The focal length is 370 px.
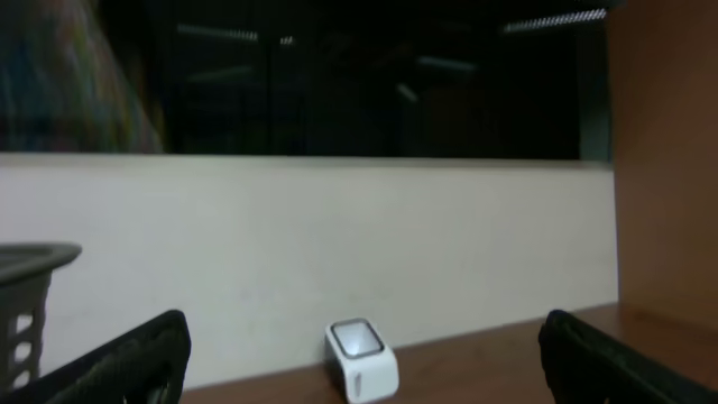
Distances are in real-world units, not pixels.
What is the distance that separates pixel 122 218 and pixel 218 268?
159 millimetres

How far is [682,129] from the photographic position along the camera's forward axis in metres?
0.826

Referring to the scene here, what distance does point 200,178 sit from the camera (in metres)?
0.582

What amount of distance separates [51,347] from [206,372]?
0.219 metres

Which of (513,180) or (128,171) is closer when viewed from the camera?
(128,171)

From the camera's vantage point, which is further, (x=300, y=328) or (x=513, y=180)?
(x=513, y=180)

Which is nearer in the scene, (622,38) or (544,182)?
(544,182)

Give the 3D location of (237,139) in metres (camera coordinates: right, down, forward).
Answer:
(-0.212, -0.108, 0.623)

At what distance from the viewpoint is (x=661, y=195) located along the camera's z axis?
0.871 meters

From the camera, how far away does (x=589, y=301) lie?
94.6 cm

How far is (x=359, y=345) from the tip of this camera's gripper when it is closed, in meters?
0.517

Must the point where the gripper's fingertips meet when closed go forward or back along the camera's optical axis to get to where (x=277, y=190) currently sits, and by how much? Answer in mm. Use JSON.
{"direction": "forward", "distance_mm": 533}

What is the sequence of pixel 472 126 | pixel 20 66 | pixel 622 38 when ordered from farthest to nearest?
pixel 622 38 → pixel 472 126 → pixel 20 66

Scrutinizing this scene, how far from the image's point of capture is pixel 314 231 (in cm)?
65.6

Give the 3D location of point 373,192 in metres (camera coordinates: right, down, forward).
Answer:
(0.023, -0.020, 0.698)

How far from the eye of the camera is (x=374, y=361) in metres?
0.552

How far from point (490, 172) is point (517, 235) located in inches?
6.52

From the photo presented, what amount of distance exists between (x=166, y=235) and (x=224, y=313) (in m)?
0.159

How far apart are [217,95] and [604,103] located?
3.200 feet

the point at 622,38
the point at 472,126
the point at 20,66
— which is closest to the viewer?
the point at 20,66

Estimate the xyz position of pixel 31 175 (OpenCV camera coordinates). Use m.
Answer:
(-0.461, -0.038, 0.504)

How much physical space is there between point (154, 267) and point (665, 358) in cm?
90.2

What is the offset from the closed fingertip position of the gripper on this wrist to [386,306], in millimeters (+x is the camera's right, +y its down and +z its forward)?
(51, 172, 624)

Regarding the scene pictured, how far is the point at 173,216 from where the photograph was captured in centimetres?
56.9

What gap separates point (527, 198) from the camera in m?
0.849

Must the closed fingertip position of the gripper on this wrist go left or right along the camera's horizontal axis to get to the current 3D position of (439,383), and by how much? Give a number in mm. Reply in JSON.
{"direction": "right", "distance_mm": 128}

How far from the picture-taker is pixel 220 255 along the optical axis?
23.47 inches
